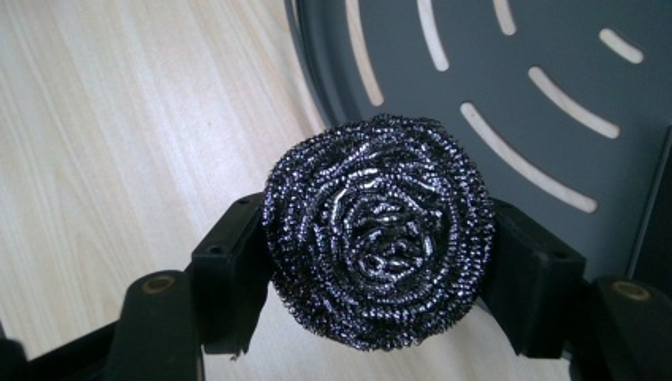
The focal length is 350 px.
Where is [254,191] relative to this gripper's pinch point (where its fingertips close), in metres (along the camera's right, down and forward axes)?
(-0.055, -0.006, 0.086)

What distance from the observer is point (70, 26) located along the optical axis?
216 mm

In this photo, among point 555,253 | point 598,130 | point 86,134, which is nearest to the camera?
point 555,253

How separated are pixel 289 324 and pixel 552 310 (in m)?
0.154

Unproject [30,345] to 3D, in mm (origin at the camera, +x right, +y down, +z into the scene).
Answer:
(-186, 95, 209)

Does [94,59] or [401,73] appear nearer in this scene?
[401,73]

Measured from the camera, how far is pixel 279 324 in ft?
0.636

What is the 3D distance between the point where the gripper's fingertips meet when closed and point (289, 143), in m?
0.098

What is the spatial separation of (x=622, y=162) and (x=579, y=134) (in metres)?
0.026

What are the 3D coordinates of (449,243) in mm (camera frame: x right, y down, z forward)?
(22, 10, 66)

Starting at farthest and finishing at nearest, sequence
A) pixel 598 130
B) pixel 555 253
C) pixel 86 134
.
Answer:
1. pixel 86 134
2. pixel 598 130
3. pixel 555 253

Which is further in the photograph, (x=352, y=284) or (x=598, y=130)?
(x=598, y=130)

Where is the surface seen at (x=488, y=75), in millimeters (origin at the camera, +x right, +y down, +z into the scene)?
(84, -62, 187)

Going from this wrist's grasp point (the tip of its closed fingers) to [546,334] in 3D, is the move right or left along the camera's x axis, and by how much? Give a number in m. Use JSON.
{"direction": "right", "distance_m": 0.032}

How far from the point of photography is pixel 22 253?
21.2cm

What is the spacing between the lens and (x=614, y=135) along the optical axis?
179 millimetres

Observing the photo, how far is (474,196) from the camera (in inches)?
2.65

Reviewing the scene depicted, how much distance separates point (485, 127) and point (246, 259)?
159mm

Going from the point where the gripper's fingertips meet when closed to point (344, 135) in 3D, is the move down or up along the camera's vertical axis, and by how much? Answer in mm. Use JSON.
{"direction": "up", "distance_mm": 18}

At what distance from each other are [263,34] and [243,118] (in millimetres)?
51

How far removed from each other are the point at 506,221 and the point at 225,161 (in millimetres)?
162

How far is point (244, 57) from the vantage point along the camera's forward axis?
20.2 cm

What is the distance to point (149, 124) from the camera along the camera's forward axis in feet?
0.679

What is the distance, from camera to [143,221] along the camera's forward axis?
0.205 metres

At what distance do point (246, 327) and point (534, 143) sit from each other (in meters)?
0.174

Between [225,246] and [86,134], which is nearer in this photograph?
[225,246]

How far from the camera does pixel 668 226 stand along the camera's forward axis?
0.534 ft
